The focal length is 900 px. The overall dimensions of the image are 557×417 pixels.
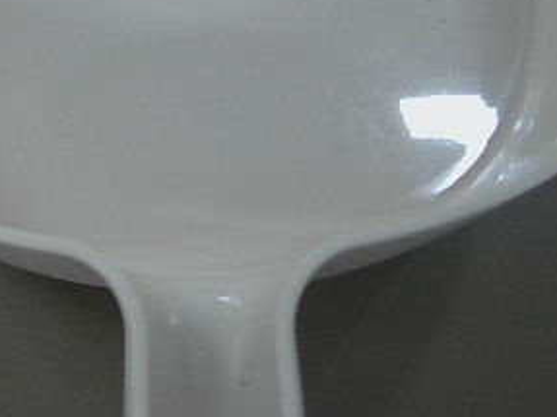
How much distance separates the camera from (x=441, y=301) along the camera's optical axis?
0.27 m

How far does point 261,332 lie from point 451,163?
0.360ft

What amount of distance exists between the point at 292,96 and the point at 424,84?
0.04 m

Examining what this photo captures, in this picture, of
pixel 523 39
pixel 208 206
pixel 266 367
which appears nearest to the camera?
pixel 266 367

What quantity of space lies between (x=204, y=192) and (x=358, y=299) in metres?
0.05

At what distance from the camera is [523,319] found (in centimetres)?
26.9

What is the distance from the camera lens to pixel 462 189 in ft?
0.81

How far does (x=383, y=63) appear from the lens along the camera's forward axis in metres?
0.27

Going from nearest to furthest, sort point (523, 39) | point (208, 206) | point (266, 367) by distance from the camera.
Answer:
point (266, 367) → point (208, 206) → point (523, 39)

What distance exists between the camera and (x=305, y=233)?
245 millimetres

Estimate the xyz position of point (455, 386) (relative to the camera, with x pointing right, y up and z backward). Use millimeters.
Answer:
(47, -48, -261)

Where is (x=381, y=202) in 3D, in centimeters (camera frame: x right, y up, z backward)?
(2.7, 0.2, -25.0)

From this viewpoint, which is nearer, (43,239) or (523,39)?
(43,239)

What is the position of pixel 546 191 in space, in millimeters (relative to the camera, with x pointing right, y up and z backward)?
(78, 6, -281)

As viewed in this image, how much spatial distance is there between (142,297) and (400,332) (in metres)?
0.12

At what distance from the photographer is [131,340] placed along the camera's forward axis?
6.11 inches

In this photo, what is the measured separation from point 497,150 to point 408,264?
0.136 feet

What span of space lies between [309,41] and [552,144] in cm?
7.6

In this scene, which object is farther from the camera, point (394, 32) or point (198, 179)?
point (394, 32)

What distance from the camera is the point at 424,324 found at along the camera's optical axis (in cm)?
26.4

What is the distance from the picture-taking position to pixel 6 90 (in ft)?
0.81

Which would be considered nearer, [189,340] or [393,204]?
[189,340]

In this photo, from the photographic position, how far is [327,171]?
0.25 metres
